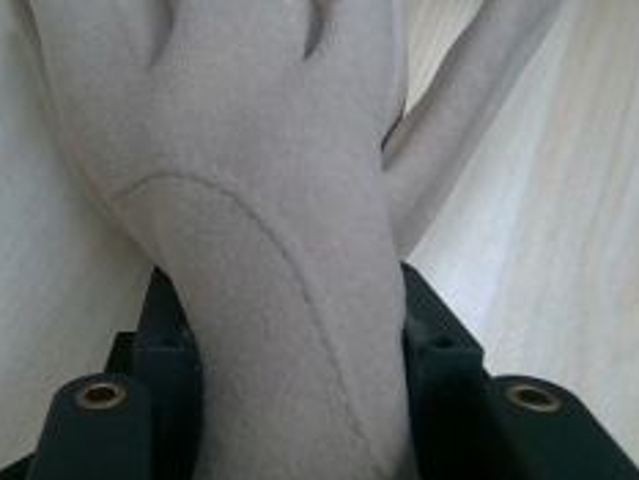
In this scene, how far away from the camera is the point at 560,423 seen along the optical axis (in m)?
0.07

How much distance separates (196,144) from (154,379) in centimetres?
3.5

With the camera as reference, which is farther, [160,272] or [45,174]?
[45,174]

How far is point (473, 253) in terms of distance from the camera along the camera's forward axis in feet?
0.53

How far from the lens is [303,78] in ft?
0.31

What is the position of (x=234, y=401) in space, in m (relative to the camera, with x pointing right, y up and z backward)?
(-0.011, -0.021, -0.077)

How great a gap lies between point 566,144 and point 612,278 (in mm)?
41

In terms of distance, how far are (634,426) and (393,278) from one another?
0.11 metres

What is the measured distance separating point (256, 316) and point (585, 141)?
0.14m

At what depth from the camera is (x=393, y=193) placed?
120 millimetres

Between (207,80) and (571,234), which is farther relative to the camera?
(571,234)

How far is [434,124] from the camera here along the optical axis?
12.7 centimetres

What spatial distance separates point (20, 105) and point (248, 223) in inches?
3.30

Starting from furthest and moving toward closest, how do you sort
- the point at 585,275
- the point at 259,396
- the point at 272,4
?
the point at 585,275 → the point at 272,4 → the point at 259,396

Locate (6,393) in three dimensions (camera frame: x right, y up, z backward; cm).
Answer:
(-6.3, -3.1, -11.1)

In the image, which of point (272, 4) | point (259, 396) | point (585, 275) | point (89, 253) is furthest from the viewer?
point (585, 275)

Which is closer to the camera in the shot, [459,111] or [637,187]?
[459,111]

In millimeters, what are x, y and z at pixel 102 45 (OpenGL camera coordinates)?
(-35, 31, -93)

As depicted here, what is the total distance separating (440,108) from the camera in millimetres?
128

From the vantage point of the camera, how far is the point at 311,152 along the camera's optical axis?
0.09m

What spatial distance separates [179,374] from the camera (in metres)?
0.08

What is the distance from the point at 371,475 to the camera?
0.07 meters

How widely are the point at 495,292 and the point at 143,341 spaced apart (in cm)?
10.7
